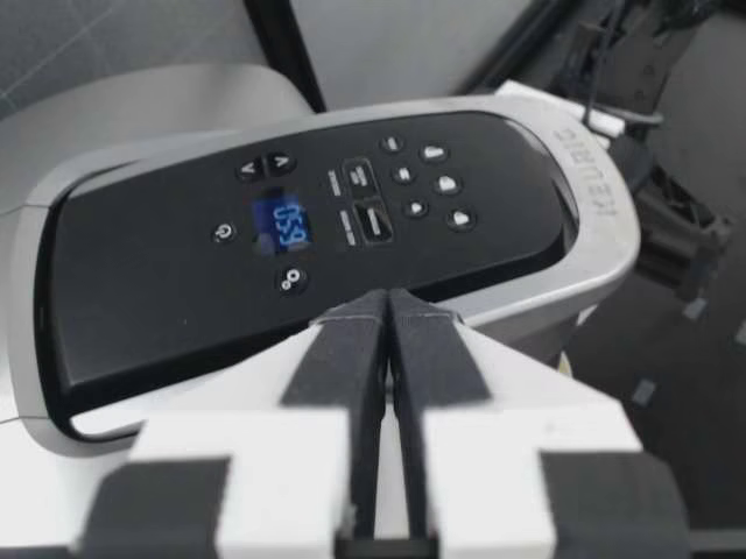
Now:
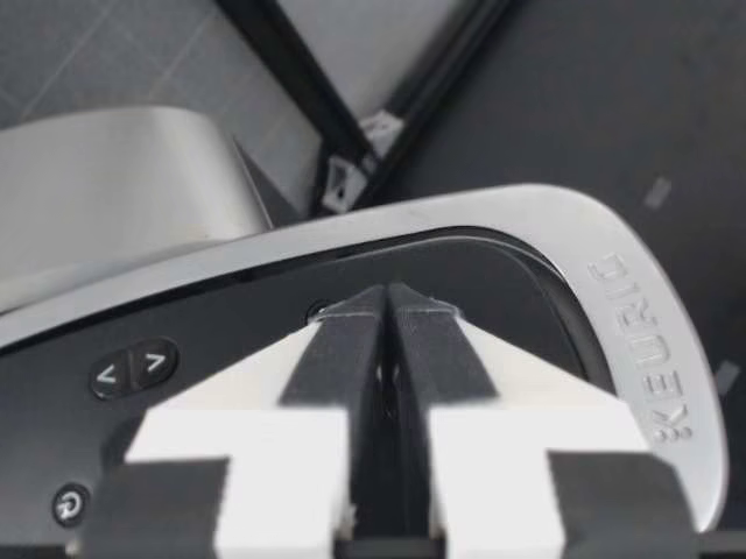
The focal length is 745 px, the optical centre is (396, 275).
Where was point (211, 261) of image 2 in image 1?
[317, 121]
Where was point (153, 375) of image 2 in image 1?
[281, 172]
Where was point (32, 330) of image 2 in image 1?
[190, 158]
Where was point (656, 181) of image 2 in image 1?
hidden
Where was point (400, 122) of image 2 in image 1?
hidden
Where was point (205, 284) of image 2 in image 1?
[314, 132]
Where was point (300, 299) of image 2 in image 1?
[377, 137]
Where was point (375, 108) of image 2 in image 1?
hidden
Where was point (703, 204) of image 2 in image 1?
hidden
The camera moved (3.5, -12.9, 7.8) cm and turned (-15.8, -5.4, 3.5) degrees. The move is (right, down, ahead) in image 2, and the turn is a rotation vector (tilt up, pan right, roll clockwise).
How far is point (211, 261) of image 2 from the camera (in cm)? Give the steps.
Same point in image 1: (317, 121)
Lens distortion: small
Corrected for the turn = (317, 121) rotated by (15.8, 5.4, -3.5) degrees = (367, -107)
Disparity in y = -107 − 261 = -368 px
Pixels from centre = -107 − 275 = -382 px
Depth = (focal length × move down − pixels from centre × move ahead) ÷ disparity = (745 × (-12.9) − (-382) × 7.8) ÷ (-368) = (-9610.5 − (-2979.6)) ÷ (-368) = -6630.9 ÷ (-368) = 18.0 cm
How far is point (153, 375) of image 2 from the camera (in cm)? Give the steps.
Same point in image 1: (281, 172)
Lens distortion: small
Corrected for the turn = (281, 172) rotated by (15.8, 5.4, -3.5) degrees = (333, -43)
Disparity in y = -43 − 375 = -418 px
Pixels from centre = -43 − 275 = -318 px
Depth = (focal length × move down − pixels from centre × move ahead) ÷ disparity = (745 × (-12.9) − (-318) × 7.8) ÷ (-418) = (-9610.5 − (-2480.4)) ÷ (-418) = -7130.1 ÷ (-418) = 17.1 cm
